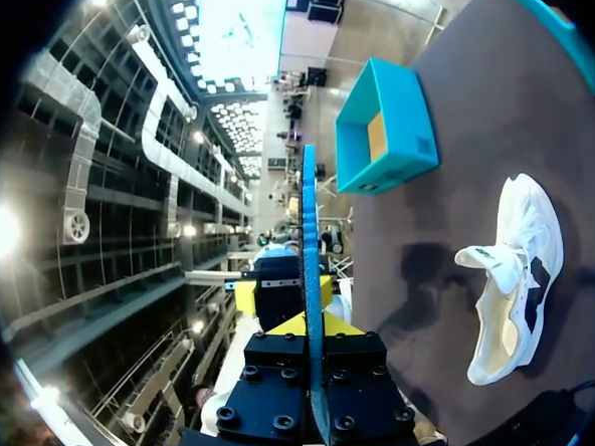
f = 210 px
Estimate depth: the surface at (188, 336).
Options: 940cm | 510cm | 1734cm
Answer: 510cm
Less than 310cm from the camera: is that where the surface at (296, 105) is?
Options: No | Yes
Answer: No
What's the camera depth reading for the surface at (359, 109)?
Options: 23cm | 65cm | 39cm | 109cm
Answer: 65cm
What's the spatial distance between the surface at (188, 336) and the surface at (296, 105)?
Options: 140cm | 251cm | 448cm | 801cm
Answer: 801cm
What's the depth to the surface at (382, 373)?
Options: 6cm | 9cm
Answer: 6cm
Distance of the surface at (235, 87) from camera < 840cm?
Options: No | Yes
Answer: Yes
